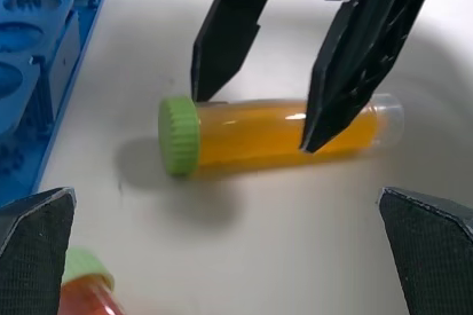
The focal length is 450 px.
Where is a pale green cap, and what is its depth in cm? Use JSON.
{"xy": [178, 117], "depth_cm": 19.2}
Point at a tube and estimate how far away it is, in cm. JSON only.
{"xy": [205, 139], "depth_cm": 19.6}
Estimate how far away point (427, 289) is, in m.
0.081
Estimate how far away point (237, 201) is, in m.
0.204
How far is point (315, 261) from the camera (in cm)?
18.2
